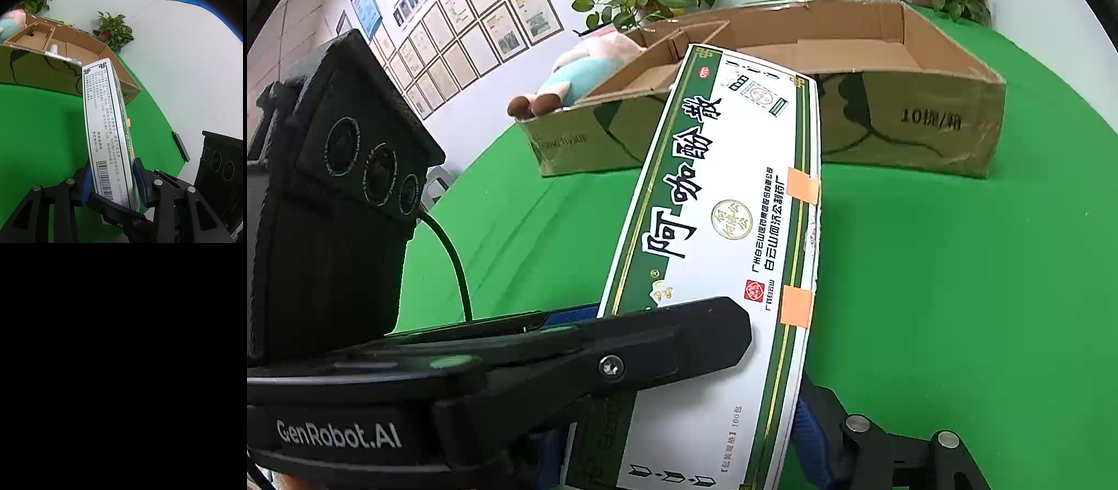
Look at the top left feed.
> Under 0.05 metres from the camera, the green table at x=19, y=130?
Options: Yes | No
No
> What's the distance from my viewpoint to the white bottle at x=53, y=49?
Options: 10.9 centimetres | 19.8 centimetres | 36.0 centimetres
19.8 centimetres
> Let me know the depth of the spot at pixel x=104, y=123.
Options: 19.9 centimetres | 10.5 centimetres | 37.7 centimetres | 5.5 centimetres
10.5 centimetres
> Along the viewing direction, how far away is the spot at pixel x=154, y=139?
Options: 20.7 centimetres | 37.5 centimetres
37.5 centimetres
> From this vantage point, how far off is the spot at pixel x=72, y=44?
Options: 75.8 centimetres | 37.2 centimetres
37.2 centimetres
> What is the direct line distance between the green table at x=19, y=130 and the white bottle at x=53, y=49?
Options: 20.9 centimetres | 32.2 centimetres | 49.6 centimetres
20.9 centimetres
